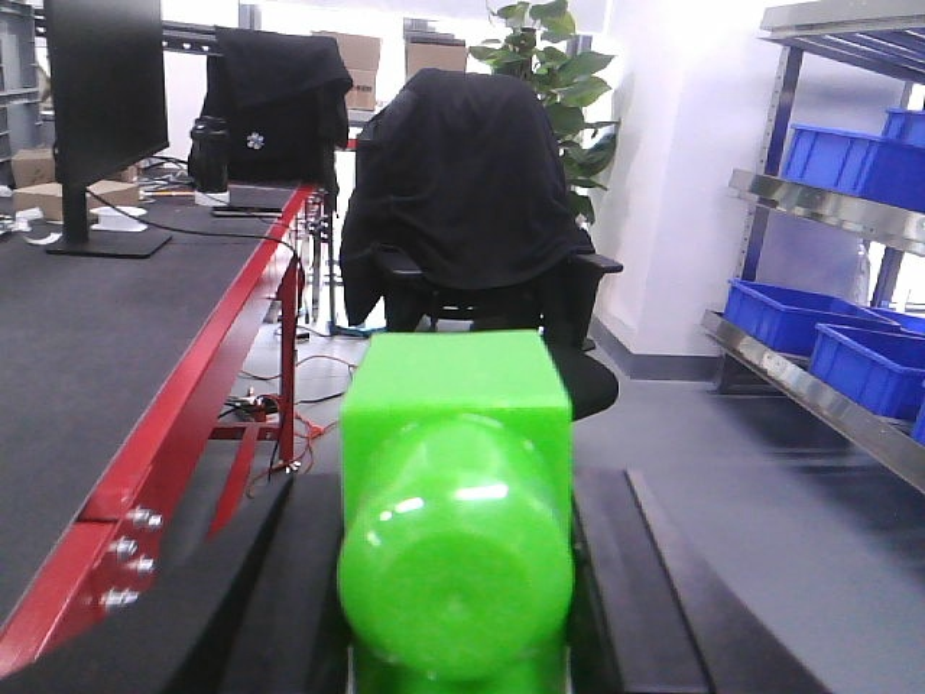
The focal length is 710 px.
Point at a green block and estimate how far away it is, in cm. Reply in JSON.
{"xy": [453, 398], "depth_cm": 9.2}
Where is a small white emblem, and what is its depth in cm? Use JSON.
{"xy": [255, 140], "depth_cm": 210.7}
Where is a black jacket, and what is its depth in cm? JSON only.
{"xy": [282, 87], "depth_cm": 199.7}
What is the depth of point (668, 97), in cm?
257.7
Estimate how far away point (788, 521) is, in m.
2.006
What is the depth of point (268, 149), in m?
2.127
